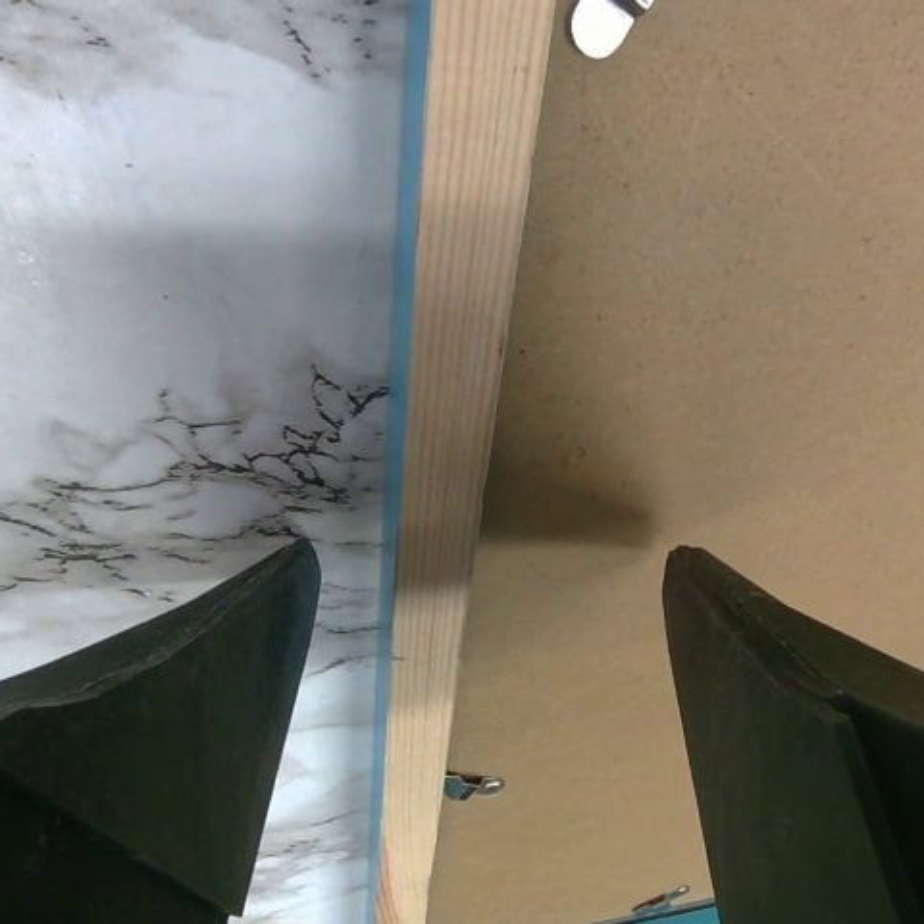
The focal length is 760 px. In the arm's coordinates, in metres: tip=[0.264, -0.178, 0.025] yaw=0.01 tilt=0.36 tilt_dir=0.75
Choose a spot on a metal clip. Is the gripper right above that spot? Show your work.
Metal clip: at (601, 33)
Where the gripper would land: (486, 542)
Error right in the image ≈ 0.019 m
Error up in the image ≈ 0.092 m
Image right, in the arm's axes = (cos(yaw), sin(yaw)) = (cos(0.01), sin(0.01)) = (1.000, 0.010)
Image up, in the arm's axes = (-sin(yaw), cos(yaw)) = (-0.010, 1.000)
Move = error right · image right + error up · image up = 0.019 · (1.000, 0.010) + 0.092 · (-0.010, 1.000) = (0.018, 0.092) m
New position = tip + move = (0.264, -0.178) + (0.018, 0.092) = (0.282, -0.086) m
Length of the move = √(0.018² + 0.092²) = 0.094 m
Lined up (within 0.02 m)? 0.094 ≥ 0.02, so no
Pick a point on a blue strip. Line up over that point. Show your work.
Blue strip: at (416, 66)
Where the gripper would land: (486, 542)
Error right in the image ≈ -0.006 m
Error up in the image ≈ 0.088 m
Image right, in the arm's axes = (cos(yaw), sin(yaw)) = (cos(0.01), sin(0.01)) = (1.000, 0.010)
Image up, in the arm's axes = (-sin(yaw), cos(yaw)) = (-0.010, 1.000)
Move = error right · image right + error up · image up = -0.006 · (1.000, 0.010) + 0.088 · (-0.010, 1.000) = (-0.007, 0.088) m
New position = tip + move = (0.264, -0.178) + (-0.007, 0.088) = (0.257, -0.090) m
Length of the move = √((-0.007)² + 0.088²) = 0.088 m
Lined up before the move (within 0.02 m)? 0.088 ≥ 0.02, so no
